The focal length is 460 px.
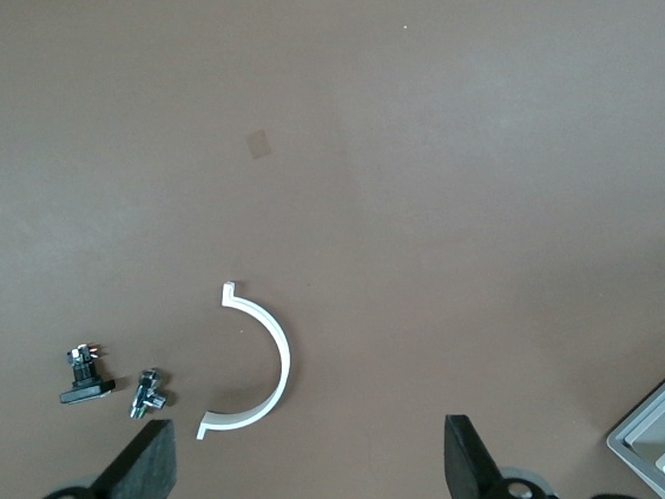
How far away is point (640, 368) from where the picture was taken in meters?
0.557

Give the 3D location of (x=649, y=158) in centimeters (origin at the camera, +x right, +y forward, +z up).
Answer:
(37.6, 53.3, 10.8)

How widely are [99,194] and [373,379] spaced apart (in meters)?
0.398

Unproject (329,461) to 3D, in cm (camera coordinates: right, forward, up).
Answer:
(-0.4, 57.1, -26.8)

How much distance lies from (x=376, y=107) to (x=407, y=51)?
0.240 ft

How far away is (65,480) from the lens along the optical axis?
0.579m

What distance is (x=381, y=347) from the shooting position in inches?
21.95

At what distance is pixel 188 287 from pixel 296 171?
19.1 centimetres

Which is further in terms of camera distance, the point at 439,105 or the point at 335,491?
the point at 335,491

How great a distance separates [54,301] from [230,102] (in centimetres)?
32.3

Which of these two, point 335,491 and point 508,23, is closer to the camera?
point 508,23

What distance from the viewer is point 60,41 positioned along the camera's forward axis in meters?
0.531

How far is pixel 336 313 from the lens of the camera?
55.4cm

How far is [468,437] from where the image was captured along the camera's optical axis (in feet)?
0.426

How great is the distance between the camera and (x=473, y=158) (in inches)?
21.09

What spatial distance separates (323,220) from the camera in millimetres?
545

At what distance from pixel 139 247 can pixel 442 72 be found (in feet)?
1.354

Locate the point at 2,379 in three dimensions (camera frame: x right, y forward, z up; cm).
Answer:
(-40.9, 56.8, -16.1)

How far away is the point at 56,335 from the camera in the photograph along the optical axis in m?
0.562

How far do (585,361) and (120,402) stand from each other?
581mm
